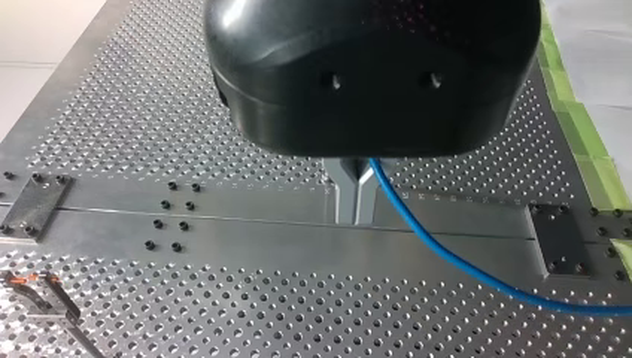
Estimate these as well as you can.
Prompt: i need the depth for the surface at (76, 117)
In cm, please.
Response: 65.9

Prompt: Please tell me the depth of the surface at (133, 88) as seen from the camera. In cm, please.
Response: 70.3

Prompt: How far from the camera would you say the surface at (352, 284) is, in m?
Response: 0.492

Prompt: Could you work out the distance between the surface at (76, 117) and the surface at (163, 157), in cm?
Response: 16.2

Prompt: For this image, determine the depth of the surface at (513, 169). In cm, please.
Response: 60.7

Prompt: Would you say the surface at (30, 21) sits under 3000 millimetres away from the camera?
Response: Yes

